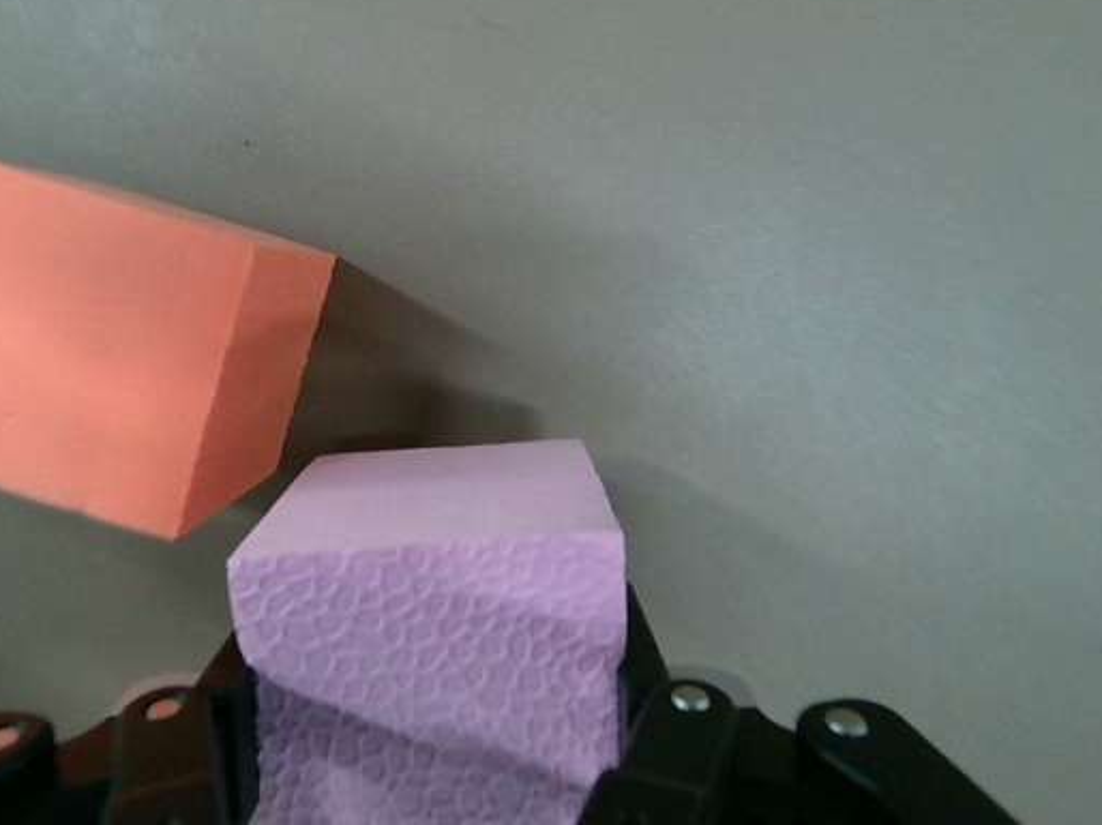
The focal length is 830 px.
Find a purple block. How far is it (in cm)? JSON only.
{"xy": [429, 594], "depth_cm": 13.2}
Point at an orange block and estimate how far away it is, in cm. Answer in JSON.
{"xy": [106, 352], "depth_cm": 15.3}
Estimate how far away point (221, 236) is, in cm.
15.2
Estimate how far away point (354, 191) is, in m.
0.21
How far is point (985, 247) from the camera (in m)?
0.20
